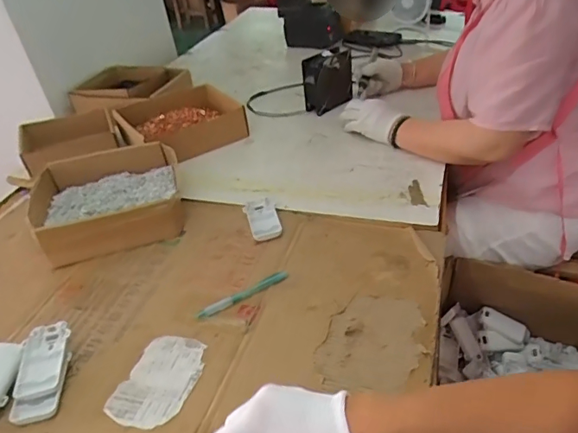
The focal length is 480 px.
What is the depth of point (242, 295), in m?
0.654
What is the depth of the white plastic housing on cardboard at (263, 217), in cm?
78.5
